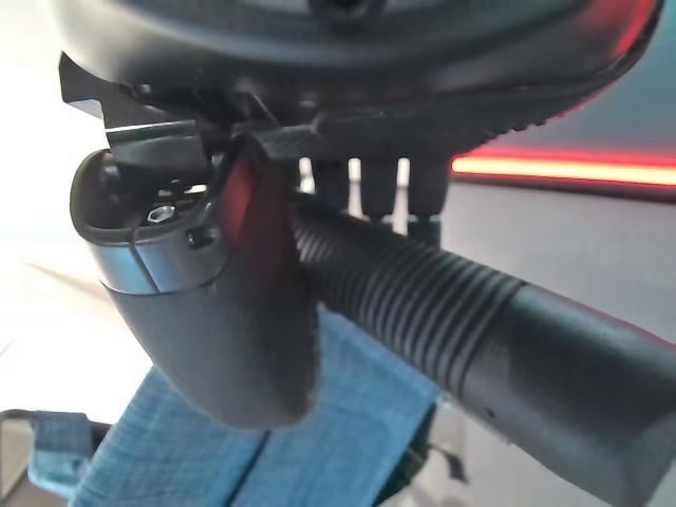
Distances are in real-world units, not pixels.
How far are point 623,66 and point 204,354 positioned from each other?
0.299ft

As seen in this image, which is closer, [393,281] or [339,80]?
[339,80]

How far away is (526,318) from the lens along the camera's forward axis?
0.200ft

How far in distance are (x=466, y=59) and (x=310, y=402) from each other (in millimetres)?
78

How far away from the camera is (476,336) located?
0.208 feet

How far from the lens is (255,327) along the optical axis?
64 mm

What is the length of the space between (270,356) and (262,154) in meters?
0.042

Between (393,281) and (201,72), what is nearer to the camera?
(201,72)

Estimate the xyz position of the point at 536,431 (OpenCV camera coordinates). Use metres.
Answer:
(0.036, 0.030, 0.056)

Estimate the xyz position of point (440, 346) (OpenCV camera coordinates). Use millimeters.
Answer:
(22, 17, 66)

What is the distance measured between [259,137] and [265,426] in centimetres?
6.5

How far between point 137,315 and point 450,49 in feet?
0.219

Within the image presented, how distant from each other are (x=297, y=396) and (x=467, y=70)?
74mm

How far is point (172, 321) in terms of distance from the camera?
0.058 metres

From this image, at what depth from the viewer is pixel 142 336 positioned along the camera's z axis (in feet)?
0.202

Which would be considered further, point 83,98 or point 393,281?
point 393,281

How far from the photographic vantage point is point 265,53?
0.043 metres

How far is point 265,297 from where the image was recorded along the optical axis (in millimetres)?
65

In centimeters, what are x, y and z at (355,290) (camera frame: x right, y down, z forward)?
(0.5, 0.7, 7.7)

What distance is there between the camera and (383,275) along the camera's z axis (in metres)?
0.075

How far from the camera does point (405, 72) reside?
0.157 feet
